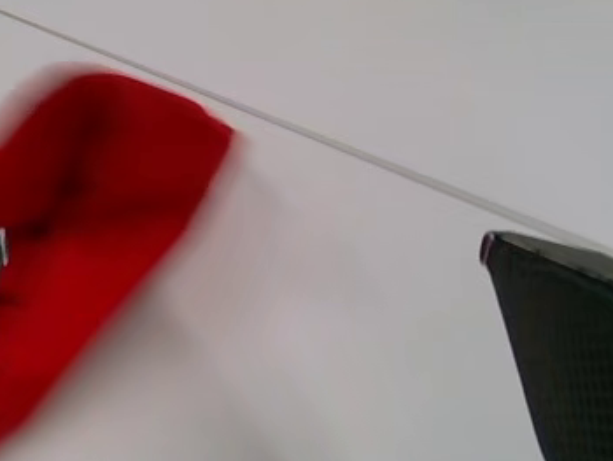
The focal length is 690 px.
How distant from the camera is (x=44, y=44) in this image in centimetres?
25.9

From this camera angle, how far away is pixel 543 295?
3.57 inches

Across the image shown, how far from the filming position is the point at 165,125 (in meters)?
0.167

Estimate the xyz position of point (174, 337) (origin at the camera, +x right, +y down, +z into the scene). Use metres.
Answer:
(-0.034, 0.027, 0.175)

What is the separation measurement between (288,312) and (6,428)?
0.077 m

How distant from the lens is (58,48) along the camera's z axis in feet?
0.848

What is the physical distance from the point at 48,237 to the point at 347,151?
11.3 cm

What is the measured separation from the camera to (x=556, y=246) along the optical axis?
0.096m

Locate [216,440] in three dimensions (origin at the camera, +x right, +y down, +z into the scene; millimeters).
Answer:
(-21, 49, 161)

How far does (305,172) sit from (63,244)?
8.9cm

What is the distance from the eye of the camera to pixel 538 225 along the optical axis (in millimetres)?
228

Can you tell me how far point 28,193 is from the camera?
0.166m

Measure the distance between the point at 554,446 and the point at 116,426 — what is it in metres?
0.104

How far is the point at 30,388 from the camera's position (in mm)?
156

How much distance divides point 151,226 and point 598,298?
0.120 meters

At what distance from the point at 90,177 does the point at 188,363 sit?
53 millimetres

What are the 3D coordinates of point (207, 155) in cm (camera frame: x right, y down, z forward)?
(-2.6, -1.9, 17.3)

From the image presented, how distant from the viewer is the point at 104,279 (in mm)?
170
